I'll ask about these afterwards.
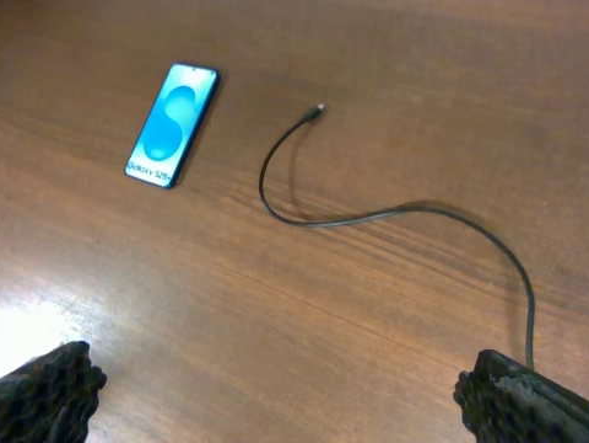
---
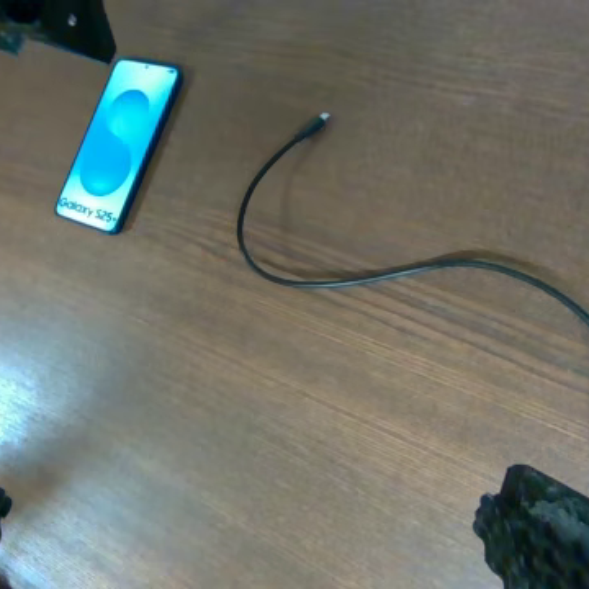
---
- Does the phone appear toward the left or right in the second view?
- Left
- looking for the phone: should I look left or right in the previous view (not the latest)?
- Left
